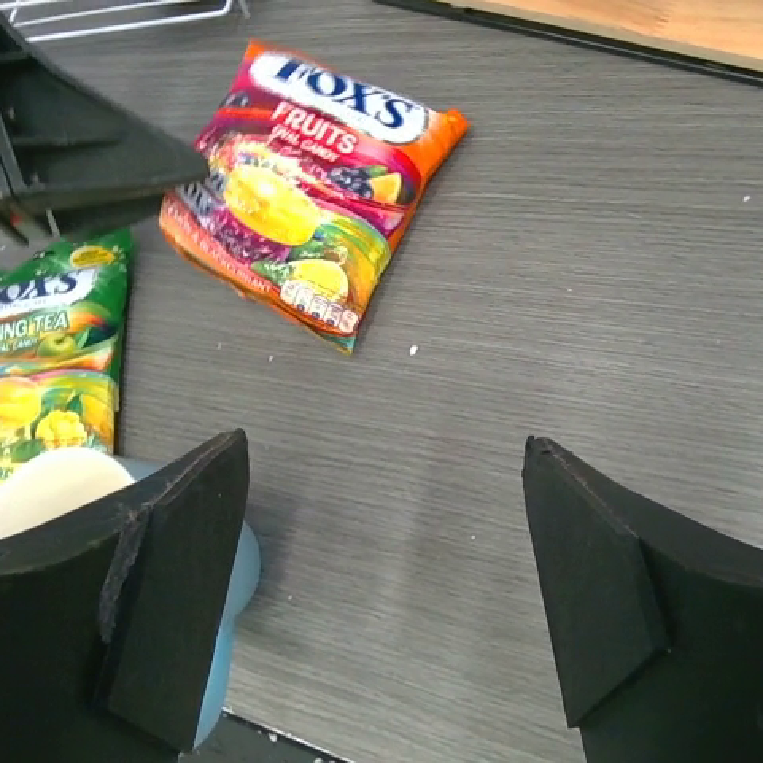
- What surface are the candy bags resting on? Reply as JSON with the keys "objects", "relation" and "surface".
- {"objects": "candy bags", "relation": "on", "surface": "grey wood-grain surface"}
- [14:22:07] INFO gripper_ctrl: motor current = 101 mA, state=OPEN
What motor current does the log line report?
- 101 mA
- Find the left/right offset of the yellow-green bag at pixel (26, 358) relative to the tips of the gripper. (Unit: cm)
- left by 20.9 cm
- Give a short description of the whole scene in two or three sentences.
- Two bags of Fox's candy, one mainly orange and red and the other green, lie on a grey wood-grain surface. A blue object with a pale top is at the lower left, partly hidden by a dark gripper finger, and another dark gripper-like part reaches in from the upper left. Part of a white wire rack and a light wooden panel show along the top edge.
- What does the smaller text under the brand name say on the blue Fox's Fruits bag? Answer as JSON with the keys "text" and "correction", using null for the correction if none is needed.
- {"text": "Oval Candy", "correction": "The Fox's Fruits bag is orange and red, not blue."}
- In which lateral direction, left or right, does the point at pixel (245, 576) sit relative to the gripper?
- left
